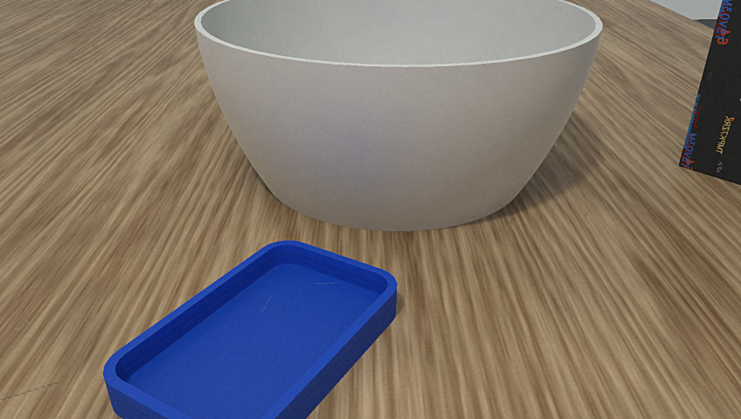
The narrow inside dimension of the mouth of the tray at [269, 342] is 1.8 inches.
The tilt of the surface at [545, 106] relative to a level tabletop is 80°.
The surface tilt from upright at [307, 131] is 14°.
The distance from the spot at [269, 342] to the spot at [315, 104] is 3.1 inches.
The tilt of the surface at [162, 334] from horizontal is 89°.
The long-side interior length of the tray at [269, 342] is 3.0 inches.
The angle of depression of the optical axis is 29°.
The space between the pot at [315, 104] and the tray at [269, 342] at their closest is 1.0 inches.
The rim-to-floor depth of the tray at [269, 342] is 0.3 inches.
